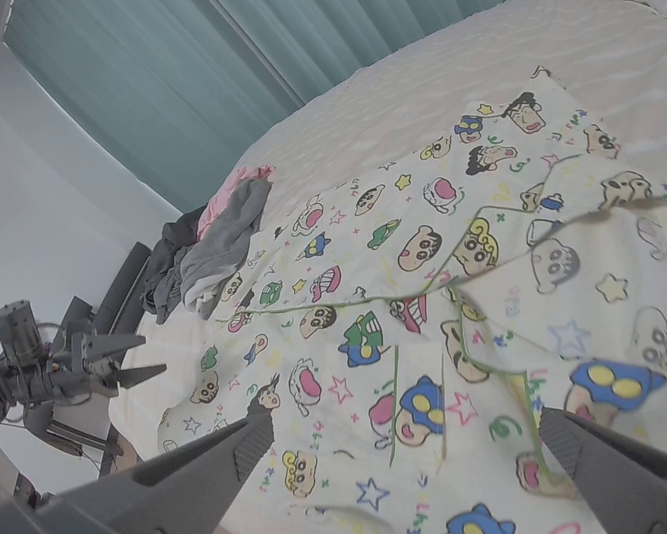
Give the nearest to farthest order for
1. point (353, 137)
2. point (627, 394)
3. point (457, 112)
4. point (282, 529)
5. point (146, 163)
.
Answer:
point (627, 394)
point (282, 529)
point (457, 112)
point (353, 137)
point (146, 163)

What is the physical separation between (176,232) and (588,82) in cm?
99.8

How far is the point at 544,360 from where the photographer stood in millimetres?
132

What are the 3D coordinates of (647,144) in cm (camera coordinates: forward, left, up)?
(14.6, -27.7, 12.0)

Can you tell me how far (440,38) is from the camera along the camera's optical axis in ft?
2.505

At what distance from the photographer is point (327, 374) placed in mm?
256

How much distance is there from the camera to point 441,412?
0.169m

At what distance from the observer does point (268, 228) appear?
54.3 centimetres

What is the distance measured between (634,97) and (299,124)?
1.071 m

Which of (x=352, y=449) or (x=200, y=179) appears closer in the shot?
(x=352, y=449)

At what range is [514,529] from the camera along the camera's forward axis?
9.8 cm

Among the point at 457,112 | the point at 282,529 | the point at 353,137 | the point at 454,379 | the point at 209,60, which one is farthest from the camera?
the point at 209,60

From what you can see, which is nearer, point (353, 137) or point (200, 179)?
point (353, 137)

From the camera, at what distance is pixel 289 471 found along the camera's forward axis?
0.738ft

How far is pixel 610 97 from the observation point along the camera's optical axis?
19.8 centimetres

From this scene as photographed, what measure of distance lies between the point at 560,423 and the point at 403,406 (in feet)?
0.460

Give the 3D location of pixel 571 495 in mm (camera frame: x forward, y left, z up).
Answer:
(89, -120, -125)

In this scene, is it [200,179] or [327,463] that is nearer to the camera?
[327,463]

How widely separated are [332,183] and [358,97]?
47.5cm

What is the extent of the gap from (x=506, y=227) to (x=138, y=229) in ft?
9.312

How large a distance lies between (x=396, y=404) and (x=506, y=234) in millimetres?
161

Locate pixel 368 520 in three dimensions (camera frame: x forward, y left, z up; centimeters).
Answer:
(15.7, -1.5, -17.8)

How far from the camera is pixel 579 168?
171 mm
